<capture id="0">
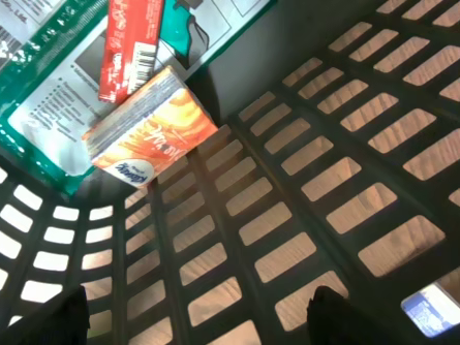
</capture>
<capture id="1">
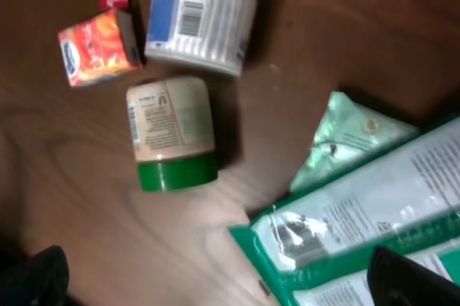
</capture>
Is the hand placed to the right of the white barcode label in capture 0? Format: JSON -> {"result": true}
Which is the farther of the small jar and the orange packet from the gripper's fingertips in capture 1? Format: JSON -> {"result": "orange packet"}
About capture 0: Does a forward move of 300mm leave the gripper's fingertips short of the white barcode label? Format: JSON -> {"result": false}
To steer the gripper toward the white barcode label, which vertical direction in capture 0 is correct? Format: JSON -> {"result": "up"}
